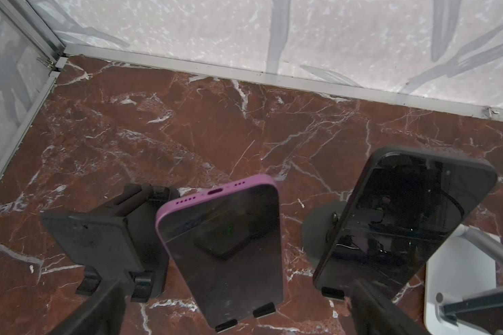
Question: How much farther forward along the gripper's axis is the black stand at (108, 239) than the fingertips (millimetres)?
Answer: about 70 mm

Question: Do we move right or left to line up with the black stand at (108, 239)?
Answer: left

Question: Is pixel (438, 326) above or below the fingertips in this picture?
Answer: below

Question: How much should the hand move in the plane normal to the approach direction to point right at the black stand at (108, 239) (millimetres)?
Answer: left: 99 mm, then down: 41 mm

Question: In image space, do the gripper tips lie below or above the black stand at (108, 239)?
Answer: below

